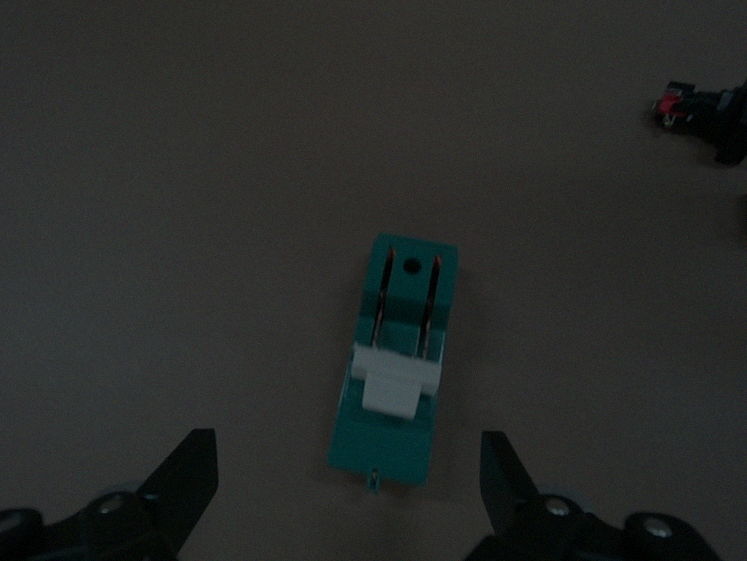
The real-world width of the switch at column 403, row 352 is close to 3.9 cm.
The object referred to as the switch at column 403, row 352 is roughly 11.2 cm long.
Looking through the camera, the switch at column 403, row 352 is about 20.3 cm away.
